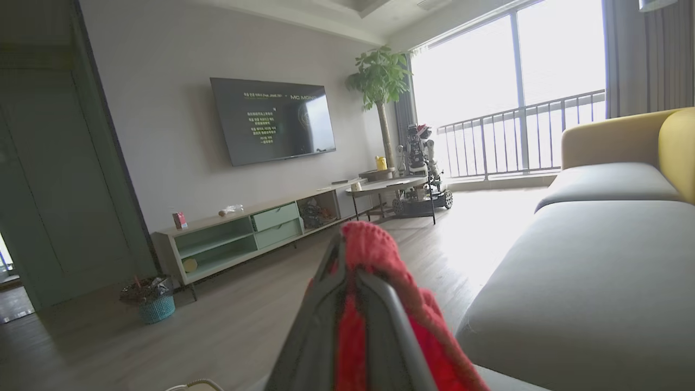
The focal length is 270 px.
<question>Judge whether the point at 131,326 lies more than 2.4 ft away from the camera. (Y/N)</question>
<answer>Y</answer>
<question>Camera distance of the point at 65,136? Roughly is fine. Tell me briefly.</question>
<answer>From the lens, the point at 65,136 is about 7 ft away.</answer>
<question>I'm checking: the point at 500,376 further than 0.8 ft from the camera? (Y/N)</question>
<answer>Y</answer>
